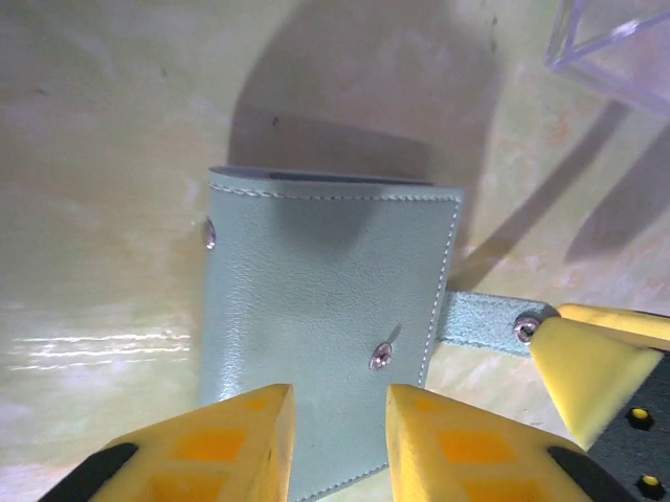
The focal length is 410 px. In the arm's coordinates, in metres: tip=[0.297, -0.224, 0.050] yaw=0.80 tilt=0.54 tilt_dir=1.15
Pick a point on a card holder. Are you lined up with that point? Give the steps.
Card holder: pixel (329, 266)
Going straight down, the gripper lands at: (307, 343)
Gap right in the image ≈ 0.006 m
Gap up in the image ≈ 0.021 m
Image right, in the arm's axes = (cos(yaw), sin(yaw)) = (cos(0.80), sin(0.80)) = (0.697, 0.717)
Image up, in the arm's axes = (-sin(yaw), cos(yaw)) = (-0.717, 0.697)
Move = gap right × image right + gap up × image up = 0.006 × (0.697, 0.717) + 0.021 × (-0.717, 0.697) = (-0.011, 0.019) m
Goal = tip + move = (0.297, -0.224) + (-0.011, 0.019) = (0.286, -0.205) m
Distance to move = √((-0.011)² + 0.019²) = 0.022 m
Lined up (within 0.02 m)? 0.022 ≥ 0.02, so no
